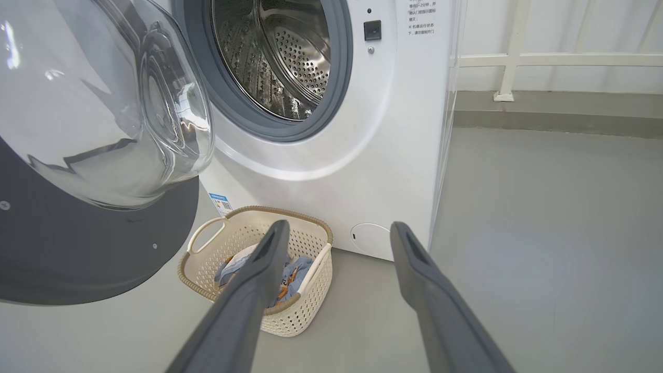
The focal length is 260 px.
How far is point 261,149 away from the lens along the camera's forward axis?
0.534 meters

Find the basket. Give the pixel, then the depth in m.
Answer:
[248, 218], 0.610 m

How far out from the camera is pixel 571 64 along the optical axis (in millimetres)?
846

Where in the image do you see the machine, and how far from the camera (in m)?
[408, 152], 0.381 m

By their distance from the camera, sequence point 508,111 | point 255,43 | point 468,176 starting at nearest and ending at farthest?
1. point 255,43
2. point 468,176
3. point 508,111

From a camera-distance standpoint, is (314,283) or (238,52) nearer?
(314,283)

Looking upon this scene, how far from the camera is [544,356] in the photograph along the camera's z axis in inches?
15.33

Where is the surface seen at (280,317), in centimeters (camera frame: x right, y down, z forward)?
(-7.8, 20.0, 39.3)

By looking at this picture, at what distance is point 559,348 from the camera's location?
39.3 cm

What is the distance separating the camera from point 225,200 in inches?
26.81

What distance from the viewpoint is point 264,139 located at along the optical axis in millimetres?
517

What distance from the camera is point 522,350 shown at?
0.403m

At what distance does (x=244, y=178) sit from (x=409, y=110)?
0.397 metres

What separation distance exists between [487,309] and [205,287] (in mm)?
534

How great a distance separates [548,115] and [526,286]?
0.697 m

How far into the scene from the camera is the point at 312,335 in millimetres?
480

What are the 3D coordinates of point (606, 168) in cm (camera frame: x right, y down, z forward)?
(78.3, -5.2, 70.4)

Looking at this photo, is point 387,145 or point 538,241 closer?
point 387,145

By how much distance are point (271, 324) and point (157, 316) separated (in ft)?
1.101
